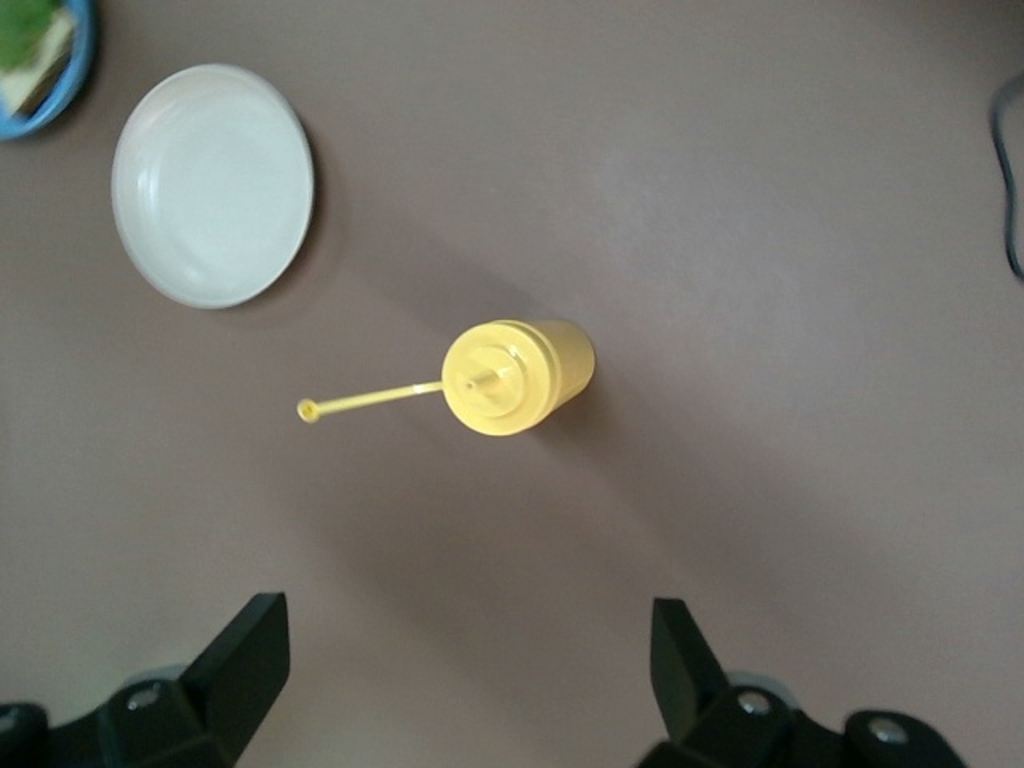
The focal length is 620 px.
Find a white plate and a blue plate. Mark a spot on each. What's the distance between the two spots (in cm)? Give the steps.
White plate: at (212, 188), depth: about 54.2 cm
Blue plate: at (37, 120), depth: about 56.3 cm
Offset in the image plane: about 18.4 cm
Depth offset = 56.3 - 54.2 = 2.1 cm
Straight-line distance = sqrt(offset in the image plane^2 + depth offset^2) = sqrt(18.4^2 + 2.1^2) = 18.5 cm
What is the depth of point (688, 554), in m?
0.479
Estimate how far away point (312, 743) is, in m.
0.587
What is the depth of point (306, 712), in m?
0.585
